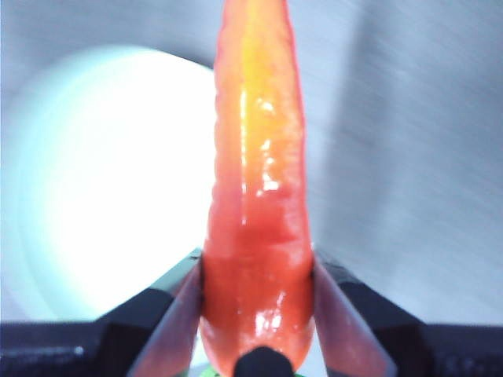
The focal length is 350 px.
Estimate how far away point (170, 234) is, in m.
0.24
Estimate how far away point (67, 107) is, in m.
0.25
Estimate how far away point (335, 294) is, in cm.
9.7
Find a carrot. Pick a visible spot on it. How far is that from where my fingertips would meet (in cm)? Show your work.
Where the fingertips would meet: pixel (257, 255), depth ≈ 13.4 cm
Carrot: pixel (257, 254), depth ≈ 10.6 cm
Ahead = object depth − fingertip depth = 10.6 − 13.4 = -2.8 cm
Right of the fingertips ≈ 0.0 cm
Down from the fingertips ≈ -0.6 cm
Straight-line distance = √(ahead² + right² + down²) = √((-2.8)² + 0.0² + (-0.6)²) = 2.9 cm
